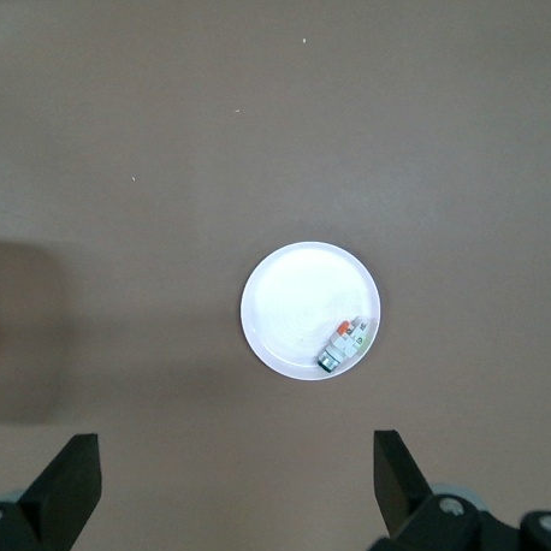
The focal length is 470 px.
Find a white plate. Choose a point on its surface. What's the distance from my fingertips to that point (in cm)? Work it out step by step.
Where the fingertips would meet: at (236, 440), depth ≈ 16.4 cm
White plate: at (308, 286), depth ≈ 62.5 cm
Ahead = object depth - fingertip depth = 62.5 - 16.4 = 46.1 cm
Right of the fingertips ≈ 6.6 cm
Down from the fingertips ≈ -3.9 cm
Total distance = sqrt(ahead^2 + right^2 + down^2) = sqrt(46.1^2 + 6.6^2 + (-3.9)^2) = 46.7 cm
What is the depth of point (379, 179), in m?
0.62
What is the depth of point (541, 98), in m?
0.61
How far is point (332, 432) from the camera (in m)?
0.64
